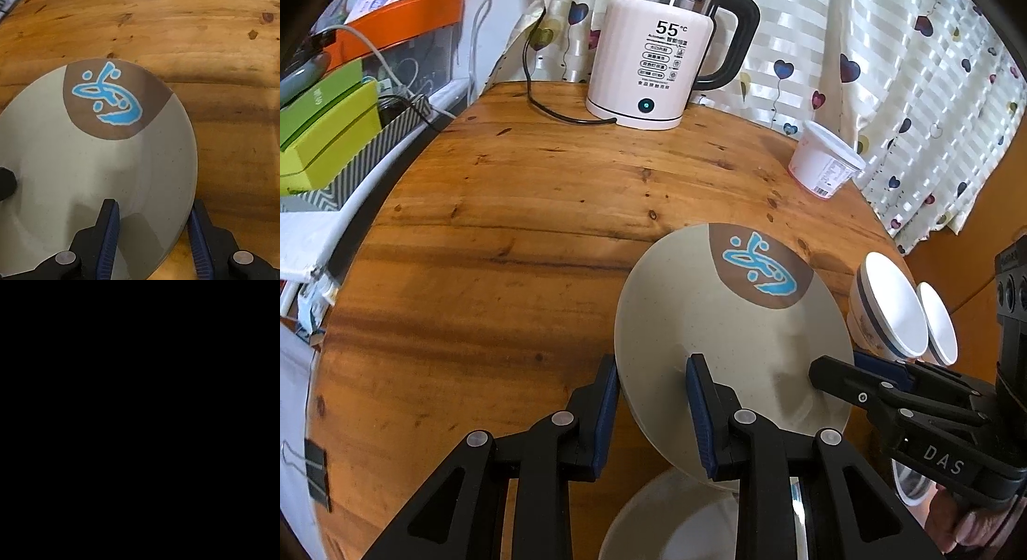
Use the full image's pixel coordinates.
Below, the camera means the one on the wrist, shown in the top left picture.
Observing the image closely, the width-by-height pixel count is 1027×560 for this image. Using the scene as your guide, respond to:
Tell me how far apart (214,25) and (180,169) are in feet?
0.595

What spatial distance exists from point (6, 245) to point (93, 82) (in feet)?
0.383

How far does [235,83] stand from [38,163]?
0.524 ft

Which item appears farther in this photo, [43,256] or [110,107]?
[110,107]

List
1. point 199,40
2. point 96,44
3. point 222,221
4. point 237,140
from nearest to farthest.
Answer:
point 222,221 → point 237,140 → point 199,40 → point 96,44

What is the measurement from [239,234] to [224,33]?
7.19 inches

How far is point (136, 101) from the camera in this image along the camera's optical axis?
0.491 feet

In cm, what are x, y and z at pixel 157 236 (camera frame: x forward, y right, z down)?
(11.6, 0.8, 4.4)

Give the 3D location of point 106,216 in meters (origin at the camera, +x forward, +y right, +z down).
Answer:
(0.106, -0.014, 0.032)

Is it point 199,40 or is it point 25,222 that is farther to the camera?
point 199,40

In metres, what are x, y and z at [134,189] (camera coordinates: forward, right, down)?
(0.134, -0.003, 0.025)

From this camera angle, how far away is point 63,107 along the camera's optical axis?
170 millimetres

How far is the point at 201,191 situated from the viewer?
0.170 meters

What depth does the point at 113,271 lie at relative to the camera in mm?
115

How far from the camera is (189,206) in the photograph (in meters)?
0.113

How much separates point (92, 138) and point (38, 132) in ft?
0.138

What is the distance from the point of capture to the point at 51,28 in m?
0.326

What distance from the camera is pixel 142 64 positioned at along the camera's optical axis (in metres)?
0.240

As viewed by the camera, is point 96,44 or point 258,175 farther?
point 96,44

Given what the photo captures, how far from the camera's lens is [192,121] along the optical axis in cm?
19.6

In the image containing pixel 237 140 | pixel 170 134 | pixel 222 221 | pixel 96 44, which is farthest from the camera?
pixel 96 44

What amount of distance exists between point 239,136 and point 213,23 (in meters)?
0.130

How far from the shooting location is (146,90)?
14.8cm
